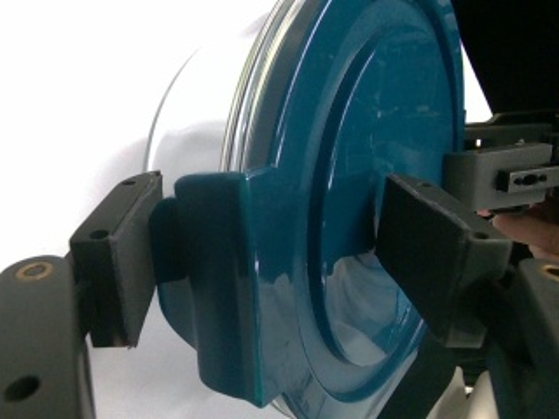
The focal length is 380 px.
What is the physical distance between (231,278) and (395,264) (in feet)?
0.150

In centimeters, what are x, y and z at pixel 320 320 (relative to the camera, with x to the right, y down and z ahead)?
(1.1, 3.0, 10.4)

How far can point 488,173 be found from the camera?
149mm

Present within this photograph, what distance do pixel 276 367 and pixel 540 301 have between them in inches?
2.13

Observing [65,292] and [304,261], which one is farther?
[304,261]

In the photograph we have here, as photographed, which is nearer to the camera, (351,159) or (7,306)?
(7,306)

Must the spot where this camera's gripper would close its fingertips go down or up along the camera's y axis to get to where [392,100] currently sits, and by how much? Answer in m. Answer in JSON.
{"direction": "up", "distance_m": 0.029}

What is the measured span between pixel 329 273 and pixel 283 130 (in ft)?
0.135

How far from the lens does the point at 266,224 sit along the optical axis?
3.20 inches

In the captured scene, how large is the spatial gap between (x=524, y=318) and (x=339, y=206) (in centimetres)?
4.7

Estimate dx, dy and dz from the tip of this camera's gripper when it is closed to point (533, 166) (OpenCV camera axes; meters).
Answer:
(0.099, -0.011, 0.042)

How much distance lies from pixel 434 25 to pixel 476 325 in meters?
0.113

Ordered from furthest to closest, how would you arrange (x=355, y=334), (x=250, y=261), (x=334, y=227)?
(x=355, y=334), (x=334, y=227), (x=250, y=261)

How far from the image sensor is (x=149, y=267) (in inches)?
3.47

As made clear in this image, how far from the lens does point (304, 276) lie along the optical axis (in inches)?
3.80

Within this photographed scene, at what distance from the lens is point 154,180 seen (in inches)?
3.79

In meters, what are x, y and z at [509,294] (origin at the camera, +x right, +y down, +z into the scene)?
(0.042, 0.016, 0.073)

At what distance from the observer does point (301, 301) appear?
3.78 inches

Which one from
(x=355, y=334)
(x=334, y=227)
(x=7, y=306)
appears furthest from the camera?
(x=355, y=334)

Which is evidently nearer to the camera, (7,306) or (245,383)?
(7,306)

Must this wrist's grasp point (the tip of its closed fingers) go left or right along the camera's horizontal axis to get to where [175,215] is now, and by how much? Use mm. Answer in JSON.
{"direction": "left", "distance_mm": 22}

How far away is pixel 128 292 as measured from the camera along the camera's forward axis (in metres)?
0.075

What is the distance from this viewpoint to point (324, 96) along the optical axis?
0.301 feet

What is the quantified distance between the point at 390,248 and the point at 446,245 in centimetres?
2.3

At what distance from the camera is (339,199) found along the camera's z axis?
0.328 feet

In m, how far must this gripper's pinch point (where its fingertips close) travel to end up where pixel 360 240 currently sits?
0.032

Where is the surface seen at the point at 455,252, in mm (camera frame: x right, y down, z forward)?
(35, 9, 79)
